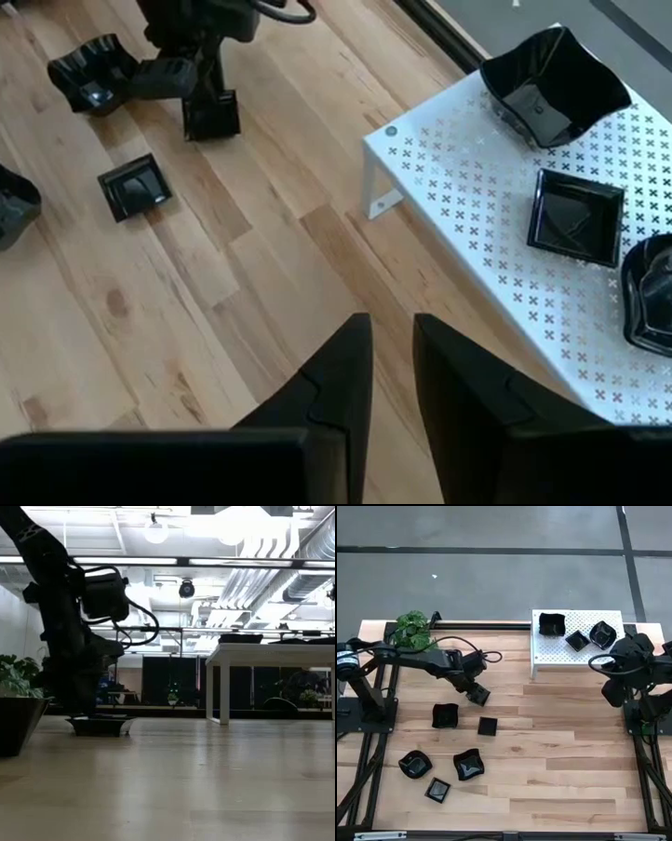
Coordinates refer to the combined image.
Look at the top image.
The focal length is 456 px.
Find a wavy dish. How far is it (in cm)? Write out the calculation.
Location: (553, 84)
Edge pixels: (501, 115), (600, 61)
Size in the image = sqrt((600 - 501)^2 + (115 - 61)^2) = 113 px
True size: about 8.5 cm
Depth = focal length * true size / size in the image = 456 * 8.5 / 113 = 34.3 cm
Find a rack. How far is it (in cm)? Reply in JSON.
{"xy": [486, 212], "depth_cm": 34.2}
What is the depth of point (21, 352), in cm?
43.3
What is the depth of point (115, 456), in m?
0.035
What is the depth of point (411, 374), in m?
0.435
